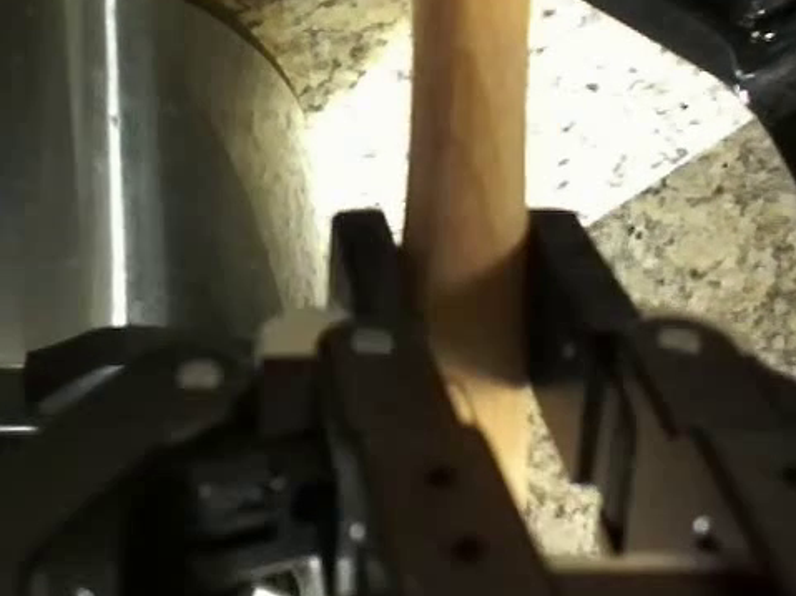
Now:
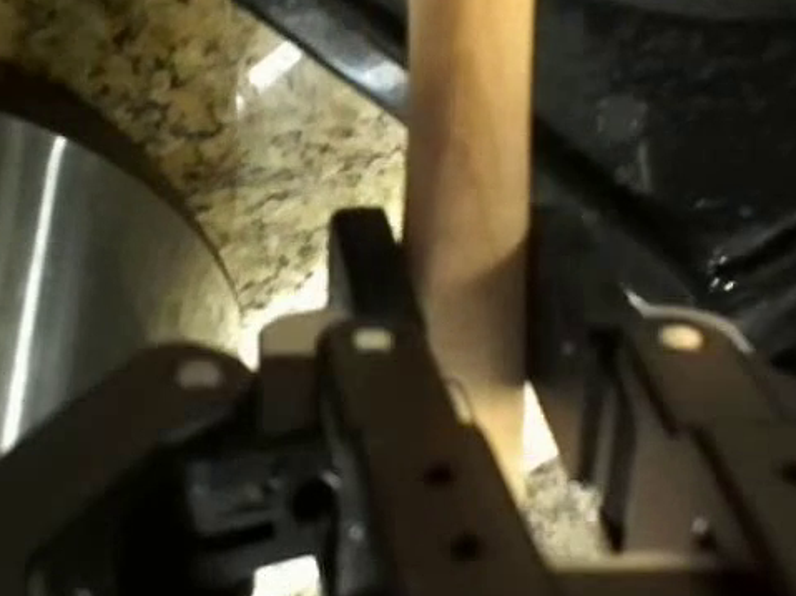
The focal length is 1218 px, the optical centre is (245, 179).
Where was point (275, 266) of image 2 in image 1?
[328, 69]
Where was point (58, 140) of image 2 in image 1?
out of view
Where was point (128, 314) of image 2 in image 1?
[206, 130]
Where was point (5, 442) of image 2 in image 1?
[118, 265]
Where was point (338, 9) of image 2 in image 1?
out of view
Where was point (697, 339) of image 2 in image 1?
on the gripper
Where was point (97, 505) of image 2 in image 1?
on the gripper
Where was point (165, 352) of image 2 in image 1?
on the gripper
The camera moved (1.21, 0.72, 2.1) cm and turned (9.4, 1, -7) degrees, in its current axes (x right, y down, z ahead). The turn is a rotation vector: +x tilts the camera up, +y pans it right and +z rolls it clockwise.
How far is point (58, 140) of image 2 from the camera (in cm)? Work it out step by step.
In image 1: out of view, so can't triangulate
Depth by eye ≈ 34.6 cm
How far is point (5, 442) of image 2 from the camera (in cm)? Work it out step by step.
In image 1: (118, 265)
Lens distortion: small
Corrected for the turn = (118, 265) rotated by (-9.4, -1, 7) degrees = (71, 452)
Parallax in x = 71 - 5 = 66 px
Pixels from centre = 71 - 245 = -174 px
Depth = (focal length × move right - pixels from centre × move ahead) / parallax = (1218 × 1.21 - (-174) × 2.1) / 66 = (1473.78 - (-365.4)) / 66 = 1839.18 / 66 = 27.9 cm
